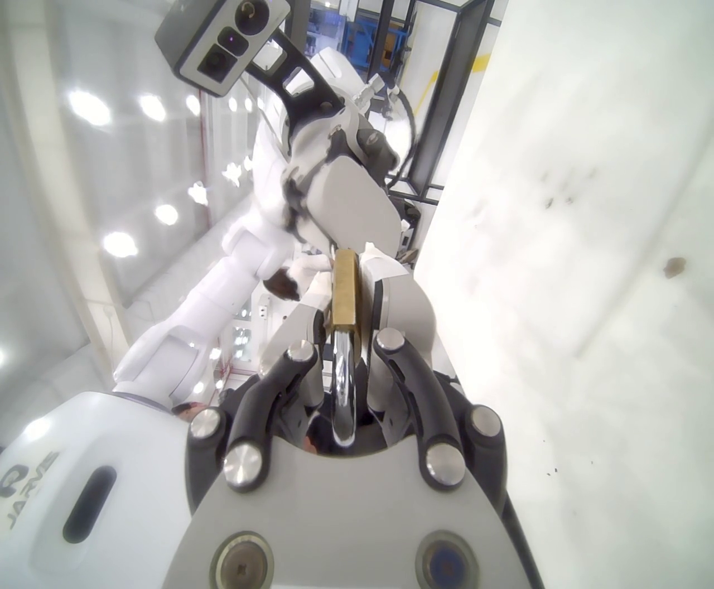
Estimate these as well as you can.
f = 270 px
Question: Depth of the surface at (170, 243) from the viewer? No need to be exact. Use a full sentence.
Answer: The camera sees the surface at (170, 243) at a depth of 174 inches.

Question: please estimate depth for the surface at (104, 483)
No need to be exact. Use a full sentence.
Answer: Seen from the camera, the surface at (104, 483) lies at a depth of 10 inches.

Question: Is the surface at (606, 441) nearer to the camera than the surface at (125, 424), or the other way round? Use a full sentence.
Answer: Looking at the surface at (125, 424) and the surface at (606, 441), the camera sits closer to the surface at (606, 441).

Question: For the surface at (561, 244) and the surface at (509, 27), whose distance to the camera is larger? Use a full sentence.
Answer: Of the two, the surface at (561, 244) and the surface at (509, 27), the farther is the surface at (509, 27).

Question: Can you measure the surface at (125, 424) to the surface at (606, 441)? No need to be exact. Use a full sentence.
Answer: The surface at (606, 441) lies at a distance from the surface at (125, 424) of about 18 inches.

